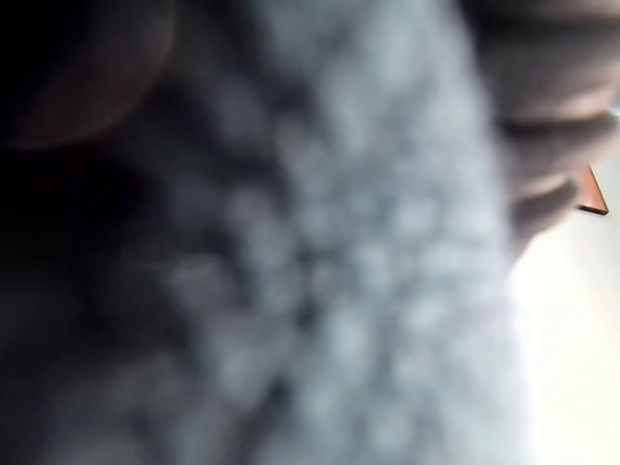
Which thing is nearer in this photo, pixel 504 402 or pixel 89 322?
pixel 89 322

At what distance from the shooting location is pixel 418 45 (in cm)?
6.0

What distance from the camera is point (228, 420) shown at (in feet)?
0.30

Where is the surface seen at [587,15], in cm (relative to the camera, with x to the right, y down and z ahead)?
(8.5, -7.1, 8.9)

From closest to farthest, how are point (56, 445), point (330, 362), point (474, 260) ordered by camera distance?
point (56, 445), point (330, 362), point (474, 260)

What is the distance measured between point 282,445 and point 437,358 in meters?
0.04

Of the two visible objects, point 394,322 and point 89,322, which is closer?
point 89,322

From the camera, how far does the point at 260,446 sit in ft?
0.30

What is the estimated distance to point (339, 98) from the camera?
5.7 cm

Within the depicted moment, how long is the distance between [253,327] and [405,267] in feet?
0.12

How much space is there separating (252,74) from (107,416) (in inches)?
3.58

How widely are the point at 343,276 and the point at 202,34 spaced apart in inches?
1.97

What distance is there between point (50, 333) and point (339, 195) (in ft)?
0.17

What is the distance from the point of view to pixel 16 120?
4.1 cm

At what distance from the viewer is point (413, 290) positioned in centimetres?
7.1

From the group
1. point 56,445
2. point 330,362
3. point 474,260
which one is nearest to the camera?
point 56,445

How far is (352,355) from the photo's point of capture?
0.06 meters

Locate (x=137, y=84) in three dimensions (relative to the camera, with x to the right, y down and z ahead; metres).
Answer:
(-0.027, -0.024, 0.044)

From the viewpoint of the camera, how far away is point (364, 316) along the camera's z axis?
2.56 inches

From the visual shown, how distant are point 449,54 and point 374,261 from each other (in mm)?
53

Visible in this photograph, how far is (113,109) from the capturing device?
44 millimetres

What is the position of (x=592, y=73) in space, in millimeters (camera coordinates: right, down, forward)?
(96, -59, 100)

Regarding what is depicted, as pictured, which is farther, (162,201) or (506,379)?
(506,379)
